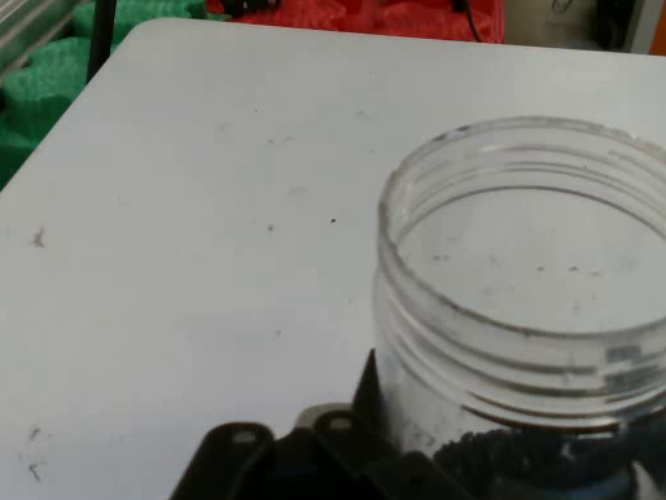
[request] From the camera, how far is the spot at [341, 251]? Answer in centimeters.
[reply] 43.0 centimeters from the camera.
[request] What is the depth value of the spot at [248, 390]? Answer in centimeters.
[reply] Close to 35.2 centimeters.
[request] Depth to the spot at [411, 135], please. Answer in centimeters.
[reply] The camera is 52.7 centimeters from the spot at [411, 135].
